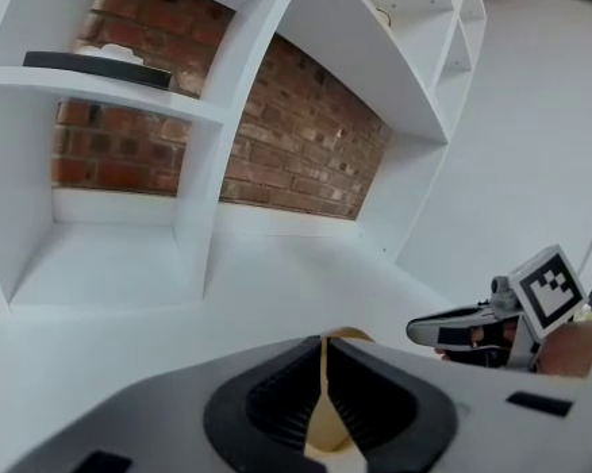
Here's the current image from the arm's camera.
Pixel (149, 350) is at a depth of 19 centimetres.
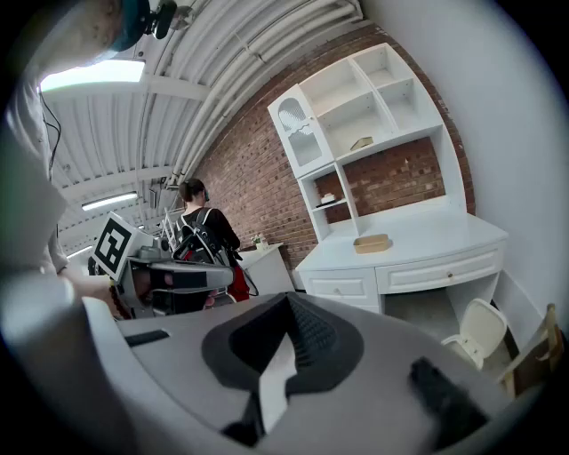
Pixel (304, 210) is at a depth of 132 centimetres.
